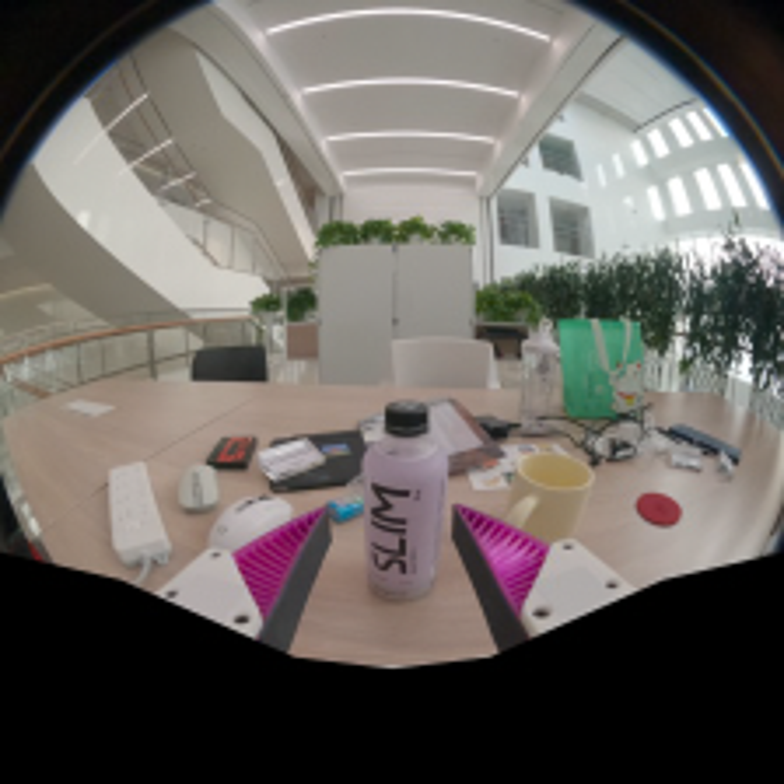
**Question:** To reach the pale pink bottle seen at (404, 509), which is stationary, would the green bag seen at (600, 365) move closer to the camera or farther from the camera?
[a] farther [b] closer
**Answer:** b

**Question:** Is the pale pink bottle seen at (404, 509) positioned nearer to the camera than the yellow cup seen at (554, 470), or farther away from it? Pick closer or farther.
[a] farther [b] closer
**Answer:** b

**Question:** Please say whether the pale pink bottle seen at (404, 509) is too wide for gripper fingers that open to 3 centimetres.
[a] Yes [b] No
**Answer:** a

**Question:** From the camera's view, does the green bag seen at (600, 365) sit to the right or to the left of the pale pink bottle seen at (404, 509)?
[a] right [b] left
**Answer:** a

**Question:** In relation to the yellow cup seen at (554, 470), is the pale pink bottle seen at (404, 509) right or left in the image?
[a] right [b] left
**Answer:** b

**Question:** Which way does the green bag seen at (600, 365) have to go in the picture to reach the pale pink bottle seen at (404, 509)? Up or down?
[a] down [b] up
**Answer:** a

